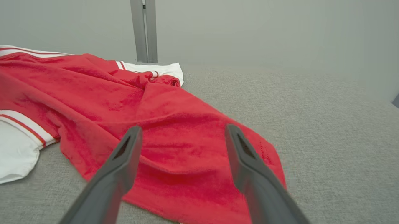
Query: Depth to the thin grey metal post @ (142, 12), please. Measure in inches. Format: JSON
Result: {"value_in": 25.2}
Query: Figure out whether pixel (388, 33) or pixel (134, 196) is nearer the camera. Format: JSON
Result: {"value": "pixel (134, 196)"}
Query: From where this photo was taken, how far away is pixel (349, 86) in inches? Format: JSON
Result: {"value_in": 16.8}
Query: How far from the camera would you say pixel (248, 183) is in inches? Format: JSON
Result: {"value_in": 3.2}
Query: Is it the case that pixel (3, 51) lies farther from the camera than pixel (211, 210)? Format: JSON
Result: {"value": true}
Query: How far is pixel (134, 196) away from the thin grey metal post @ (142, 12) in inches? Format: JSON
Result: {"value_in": 24.3}
